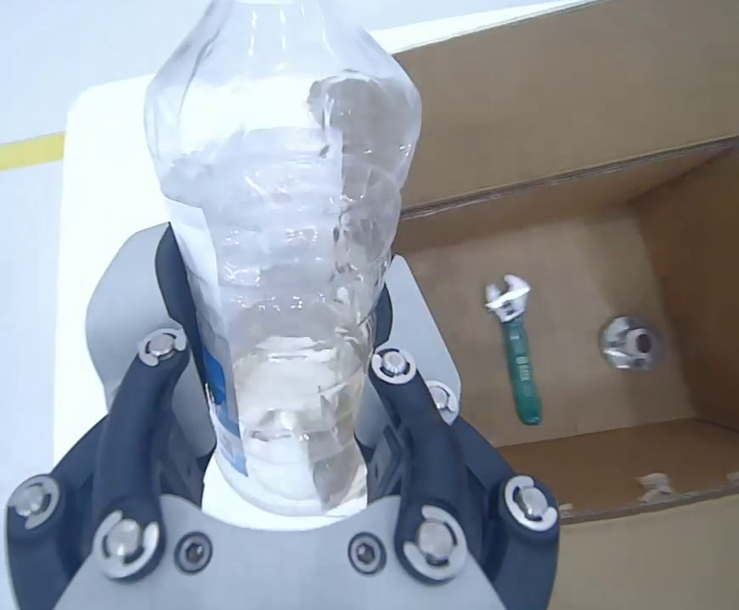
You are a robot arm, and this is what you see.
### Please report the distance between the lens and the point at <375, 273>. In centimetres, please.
around 10.5 cm

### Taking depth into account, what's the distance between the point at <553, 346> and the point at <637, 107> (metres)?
around 0.259 m

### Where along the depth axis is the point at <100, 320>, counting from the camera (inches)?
around 3.4 in

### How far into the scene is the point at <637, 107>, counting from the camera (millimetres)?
around 270 mm

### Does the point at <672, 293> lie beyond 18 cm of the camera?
yes

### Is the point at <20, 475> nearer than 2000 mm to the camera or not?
yes

